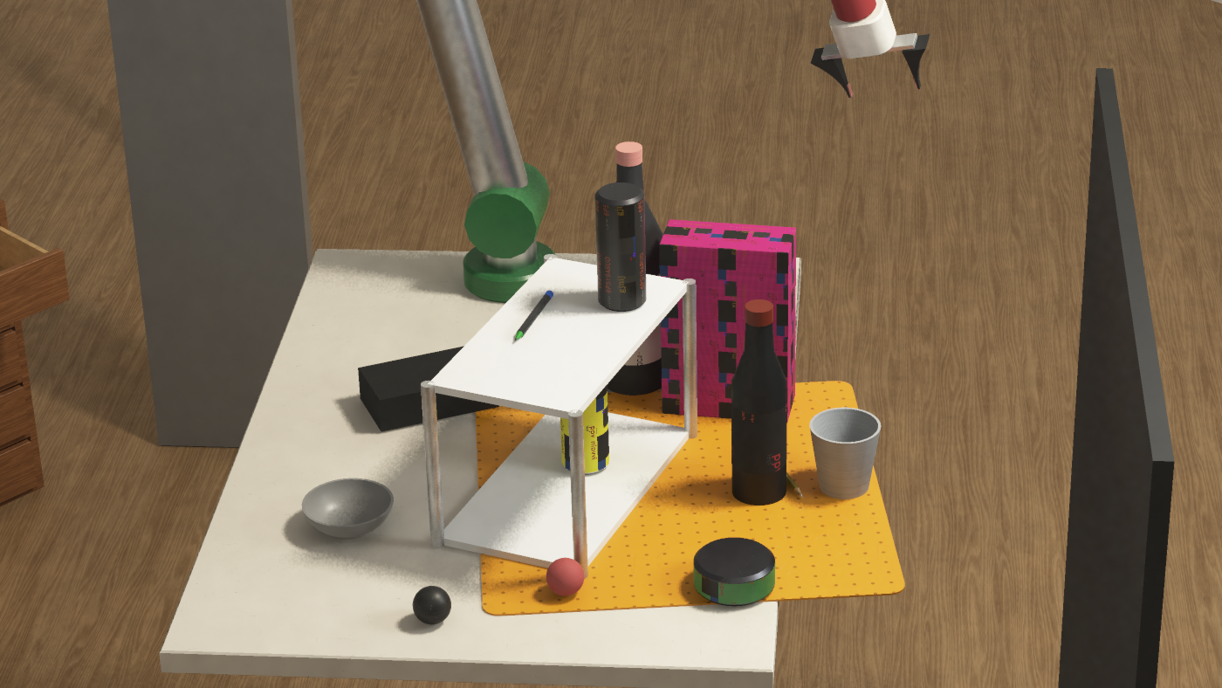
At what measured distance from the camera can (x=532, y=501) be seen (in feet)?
10.372

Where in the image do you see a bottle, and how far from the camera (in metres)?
(758, 414), 3.104 metres

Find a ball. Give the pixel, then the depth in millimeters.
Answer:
[431,605], 2954 millimeters

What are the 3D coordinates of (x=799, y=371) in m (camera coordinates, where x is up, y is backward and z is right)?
(-0.050, -5.235, 0.342)

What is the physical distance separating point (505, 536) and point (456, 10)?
693mm

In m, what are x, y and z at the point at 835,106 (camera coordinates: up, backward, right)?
(0.514, -6.249, 0.485)

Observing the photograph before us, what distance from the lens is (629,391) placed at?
337.6cm

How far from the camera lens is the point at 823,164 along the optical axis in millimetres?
5994

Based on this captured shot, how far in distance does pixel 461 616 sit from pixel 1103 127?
994 mm

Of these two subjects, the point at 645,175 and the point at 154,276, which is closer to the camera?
the point at 154,276

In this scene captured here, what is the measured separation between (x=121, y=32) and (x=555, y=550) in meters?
1.904

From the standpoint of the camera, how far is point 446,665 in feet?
9.596

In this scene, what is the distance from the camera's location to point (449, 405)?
3.335 metres

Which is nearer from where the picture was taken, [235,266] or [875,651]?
[875,651]

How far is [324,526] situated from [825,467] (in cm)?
54.6

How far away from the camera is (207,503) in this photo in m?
4.888

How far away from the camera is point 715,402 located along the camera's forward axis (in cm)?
331.8

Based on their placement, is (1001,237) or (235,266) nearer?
(235,266)

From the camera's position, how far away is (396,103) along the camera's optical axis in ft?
20.729
